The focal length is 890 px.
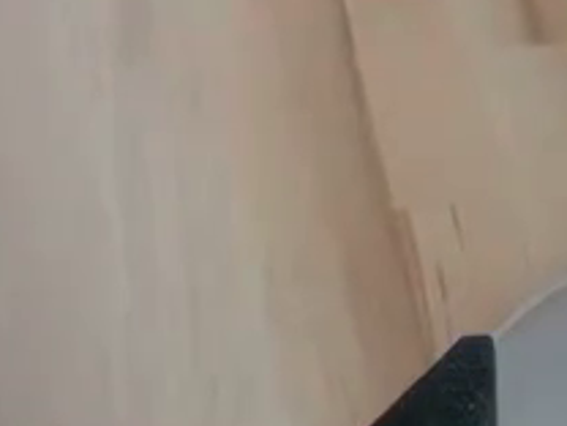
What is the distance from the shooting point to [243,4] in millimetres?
312

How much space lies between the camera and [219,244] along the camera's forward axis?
0.27 meters

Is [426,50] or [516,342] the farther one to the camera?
[426,50]

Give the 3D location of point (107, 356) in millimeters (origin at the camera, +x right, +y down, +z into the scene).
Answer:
(-45, 38, 251)

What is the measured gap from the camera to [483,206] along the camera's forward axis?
29.3 centimetres

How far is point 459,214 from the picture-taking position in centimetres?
29.0

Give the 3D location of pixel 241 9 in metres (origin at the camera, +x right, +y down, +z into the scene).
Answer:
(-0.012, -0.069, 0.310)

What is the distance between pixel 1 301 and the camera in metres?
0.25

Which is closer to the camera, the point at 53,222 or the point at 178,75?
the point at 53,222

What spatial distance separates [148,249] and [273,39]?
8.7 centimetres

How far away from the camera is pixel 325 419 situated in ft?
0.83

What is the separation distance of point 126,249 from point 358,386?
76 mm

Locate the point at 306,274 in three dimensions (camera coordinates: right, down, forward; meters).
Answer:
(0.008, 0.018, 0.271)

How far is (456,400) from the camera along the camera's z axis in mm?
84

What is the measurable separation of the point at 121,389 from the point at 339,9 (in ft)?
0.50

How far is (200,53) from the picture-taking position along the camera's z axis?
0.30 metres

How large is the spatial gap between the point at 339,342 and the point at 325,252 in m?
0.03

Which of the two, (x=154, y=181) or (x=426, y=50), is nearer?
(x=154, y=181)

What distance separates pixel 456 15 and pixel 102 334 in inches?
6.76

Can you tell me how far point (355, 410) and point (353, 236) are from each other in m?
0.06

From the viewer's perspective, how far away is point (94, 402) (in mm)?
245
